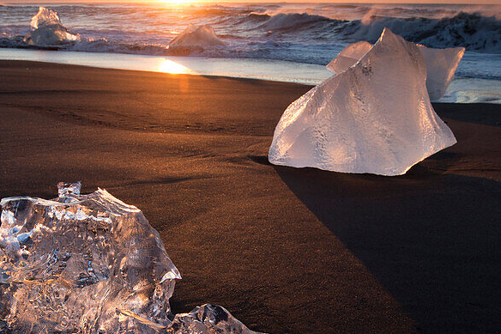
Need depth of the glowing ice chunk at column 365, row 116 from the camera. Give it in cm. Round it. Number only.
313
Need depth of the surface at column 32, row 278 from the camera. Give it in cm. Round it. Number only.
133
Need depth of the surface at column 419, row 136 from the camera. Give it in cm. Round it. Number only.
311
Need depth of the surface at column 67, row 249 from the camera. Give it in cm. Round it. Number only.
134
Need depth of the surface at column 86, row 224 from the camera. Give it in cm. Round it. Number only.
136
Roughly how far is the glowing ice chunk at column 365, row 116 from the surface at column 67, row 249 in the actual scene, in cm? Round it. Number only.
218
